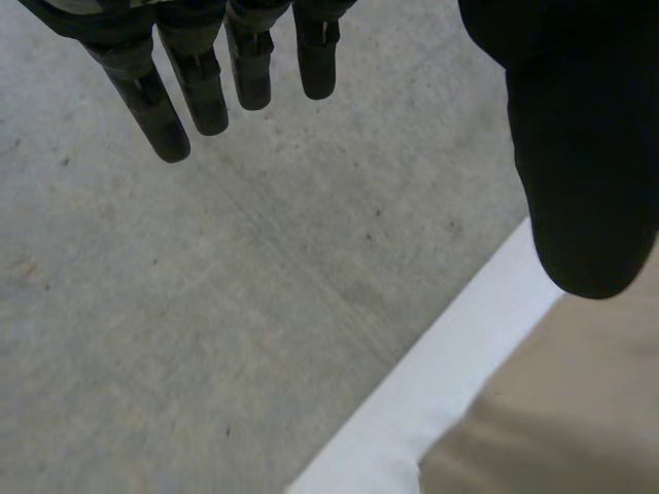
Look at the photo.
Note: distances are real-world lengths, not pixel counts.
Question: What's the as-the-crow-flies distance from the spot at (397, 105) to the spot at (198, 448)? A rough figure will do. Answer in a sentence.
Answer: A string stretched from the spot at (397, 105) to the spot at (198, 448) would measure 22 inches.

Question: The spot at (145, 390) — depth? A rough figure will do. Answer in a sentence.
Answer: Looking through the camera, the spot at (145, 390) is about 19 inches away.

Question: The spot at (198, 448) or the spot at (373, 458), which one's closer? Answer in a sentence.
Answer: Of the spot at (373, 458) and the spot at (198, 448), the camera is closer to the spot at (373, 458).

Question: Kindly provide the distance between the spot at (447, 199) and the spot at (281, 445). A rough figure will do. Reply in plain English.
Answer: Straight-line distance, the spot at (447, 199) to the spot at (281, 445): 17 inches.

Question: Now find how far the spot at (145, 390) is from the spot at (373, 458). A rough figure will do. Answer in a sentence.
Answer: In the real scene, the spot at (373, 458) and the spot at (145, 390) are separated by 11 inches, point to point.

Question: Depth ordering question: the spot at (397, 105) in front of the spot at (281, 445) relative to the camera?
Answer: No.

